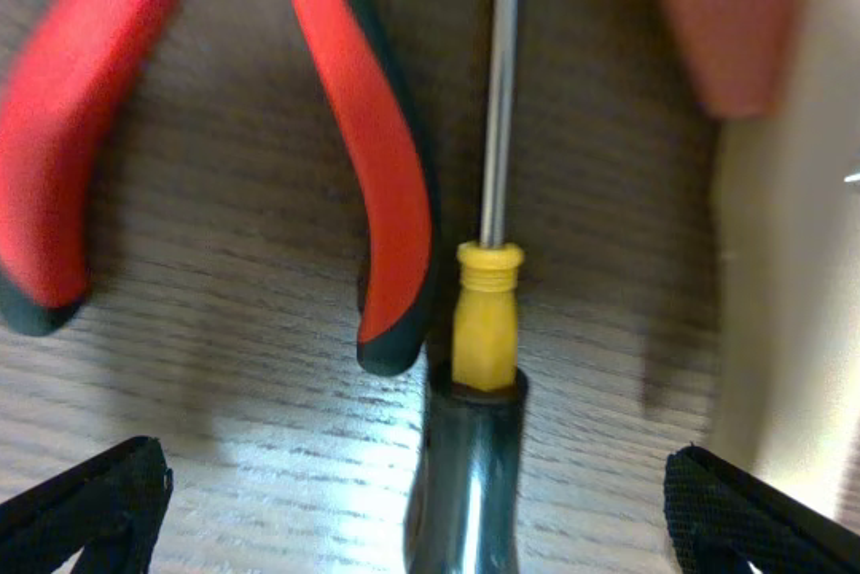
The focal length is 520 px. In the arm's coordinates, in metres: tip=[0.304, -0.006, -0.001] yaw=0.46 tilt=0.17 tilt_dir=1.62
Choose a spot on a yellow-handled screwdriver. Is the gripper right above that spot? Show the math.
Yellow-handled screwdriver: at (484, 349)
Spot straight below the gripper: (415, 471)
Offset right in the picture ≈ 0.012 m
Offset up in the picture ≈ 0.026 m
Picture right, in the arm's axes = (cos(yaw), sin(yaw)) = (cos(0.46), sin(0.46)) = (0.896, 0.444)
Picture up, in the arm's axes = (-sin(yaw), cos(yaw)) = (-0.444, 0.896)
Move = offset right × picture right + offset up × picture up = 0.012 × (0.896, 0.444) + 0.026 × (-0.444, 0.896) = (-0.001, 0.029) m
New position = tip + move = (0.304, -0.006) + (-0.001, 0.029) = (0.303, 0.023) m
Distance to move = √((-0.001)² + 0.029²) = 0.029 m
Lined up (within 0.02 m)? 0.029 ≥ 0.02, so no
